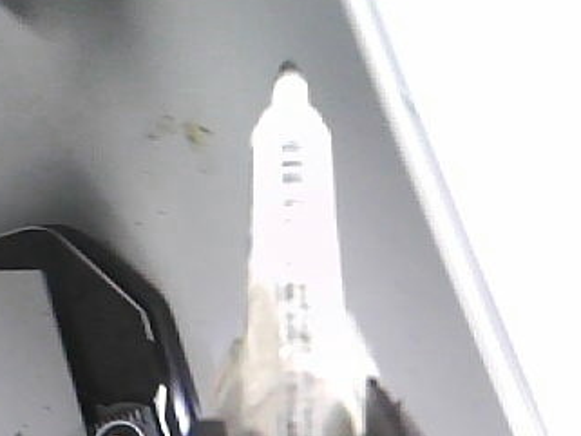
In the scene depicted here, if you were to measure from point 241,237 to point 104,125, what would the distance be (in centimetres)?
22.3

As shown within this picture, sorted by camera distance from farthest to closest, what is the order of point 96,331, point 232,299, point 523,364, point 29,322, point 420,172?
point 232,299, point 96,331, point 29,322, point 420,172, point 523,364

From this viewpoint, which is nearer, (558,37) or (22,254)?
(558,37)

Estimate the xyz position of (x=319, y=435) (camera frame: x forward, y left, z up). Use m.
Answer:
(0.105, -0.003, -0.026)

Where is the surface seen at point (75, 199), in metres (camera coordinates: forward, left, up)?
(1.076, 0.260, 0.022)

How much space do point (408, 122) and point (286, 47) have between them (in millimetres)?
737

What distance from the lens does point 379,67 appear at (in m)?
0.404

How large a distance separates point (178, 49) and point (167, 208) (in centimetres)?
20.6

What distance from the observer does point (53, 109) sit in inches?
43.56

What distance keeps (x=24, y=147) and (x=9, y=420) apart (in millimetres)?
456

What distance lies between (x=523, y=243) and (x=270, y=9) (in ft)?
2.731

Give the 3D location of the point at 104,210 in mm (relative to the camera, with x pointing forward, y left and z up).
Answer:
(1071, 224, 9)

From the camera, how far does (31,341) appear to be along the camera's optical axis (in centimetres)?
81.0

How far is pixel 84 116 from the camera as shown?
1104 mm

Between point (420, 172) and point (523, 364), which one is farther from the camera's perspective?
point (420, 172)

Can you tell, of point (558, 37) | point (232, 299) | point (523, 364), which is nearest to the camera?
point (558, 37)

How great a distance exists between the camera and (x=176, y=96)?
110.7cm

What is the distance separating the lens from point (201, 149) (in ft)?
3.572

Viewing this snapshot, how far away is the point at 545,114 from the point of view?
32.9 centimetres

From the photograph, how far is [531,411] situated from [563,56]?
0.460 feet

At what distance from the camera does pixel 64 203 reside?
1075 mm

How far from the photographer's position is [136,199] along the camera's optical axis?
1.074 meters
